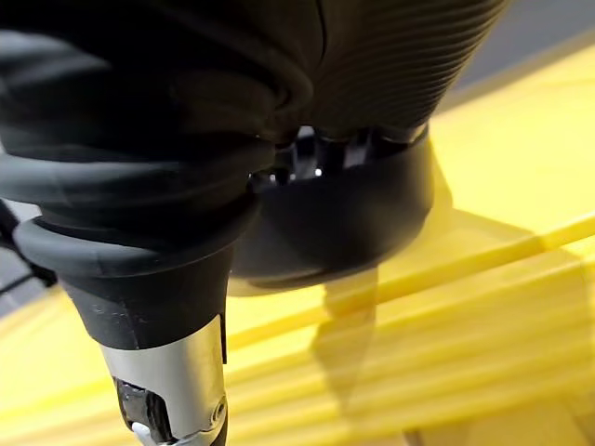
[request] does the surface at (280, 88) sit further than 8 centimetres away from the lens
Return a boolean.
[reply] false
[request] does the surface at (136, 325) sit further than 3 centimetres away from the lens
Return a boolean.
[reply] true
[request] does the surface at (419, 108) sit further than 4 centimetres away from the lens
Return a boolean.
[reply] true
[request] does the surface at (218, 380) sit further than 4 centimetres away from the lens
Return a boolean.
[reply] true
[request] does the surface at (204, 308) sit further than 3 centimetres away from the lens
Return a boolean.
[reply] true
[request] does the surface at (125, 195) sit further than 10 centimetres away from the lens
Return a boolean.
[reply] false
